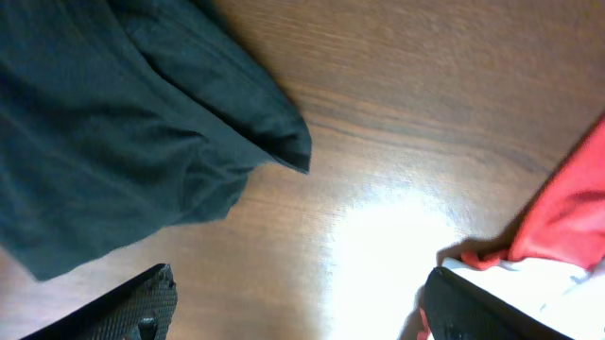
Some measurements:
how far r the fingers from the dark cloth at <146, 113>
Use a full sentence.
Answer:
Measured from the fingertips, the dark cloth at <146, 113> is 8.1 inches away.
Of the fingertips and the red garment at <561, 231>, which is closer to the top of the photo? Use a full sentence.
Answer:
The red garment at <561, 231> is nearer the top of the photo than the fingertips.
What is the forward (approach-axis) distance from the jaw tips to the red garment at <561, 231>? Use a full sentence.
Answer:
For the fingertips to be even with the red garment at <561, 231>, the arm must advance 5.7 inches.
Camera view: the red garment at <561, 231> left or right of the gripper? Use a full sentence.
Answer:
Relative to my fingers, the red garment at <561, 231> is on my right.
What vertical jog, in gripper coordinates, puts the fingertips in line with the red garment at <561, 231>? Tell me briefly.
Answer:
The gripper should go 3.4 inches down.
